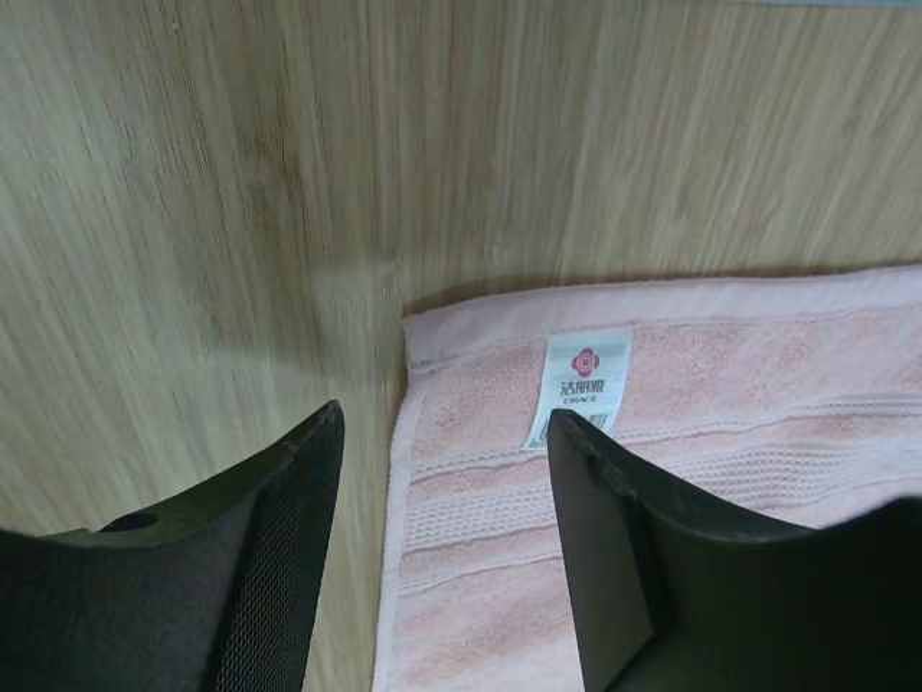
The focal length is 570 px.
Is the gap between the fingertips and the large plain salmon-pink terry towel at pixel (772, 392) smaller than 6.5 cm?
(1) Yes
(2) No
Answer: (2)
